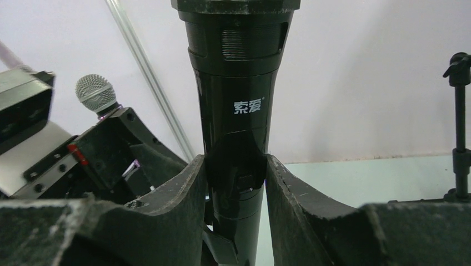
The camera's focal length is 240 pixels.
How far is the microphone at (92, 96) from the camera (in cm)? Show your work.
Real size ≈ 4.8 cm
Endpoints: (82, 103), (112, 86)
Size in pixels = √((112 − 82)² + (103 − 86)²) = 34 px
Distance from the camera = focal length × real size / size in pixels = 240 × 4.8 / 34 = 33.9 cm
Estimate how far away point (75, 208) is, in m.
0.034
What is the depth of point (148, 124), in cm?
86.1
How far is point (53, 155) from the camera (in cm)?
17.2
